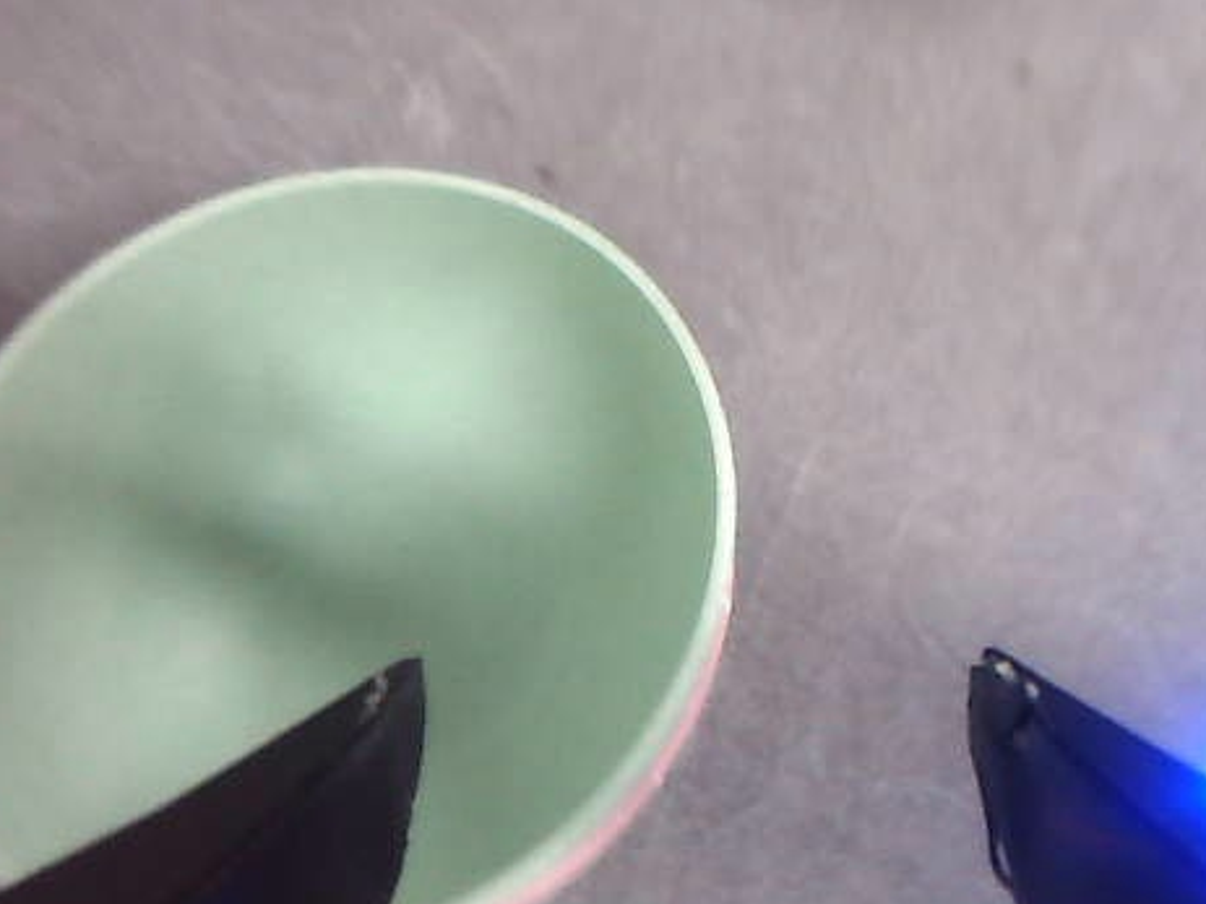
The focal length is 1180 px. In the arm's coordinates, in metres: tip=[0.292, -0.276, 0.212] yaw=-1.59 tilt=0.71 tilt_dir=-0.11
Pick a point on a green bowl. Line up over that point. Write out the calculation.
Green bowl: at (316, 545)
Spot straight below the gripper: (649, 802)
Error right in the picture ≈ -0.082 m
Error up in the picture ≈ 0.057 m
Picture right, in the arm's axes = (cos(yaw), sin(yaw)) = (cos(-1.59), sin(-1.59)) = (-0.019, -1.000)
Picture up, in the arm's axes = (-sin(yaw), cos(yaw)) = (1.000, -0.019)
Move = error right * picture right + error up * picture up = -0.082 * (-0.019, -1.000) + 0.057 * (1.000, -0.019) = (0.059, 0.081) m
Target = tip + move = (0.292, -0.276) + (0.059, 0.081) = (0.351, -0.195) m
Length of the move = sqrt(0.059^2 + 0.081^2) = 0.100 m
Lined up before the move (within 0.02 m)? 0.100 >= 0.02, so no
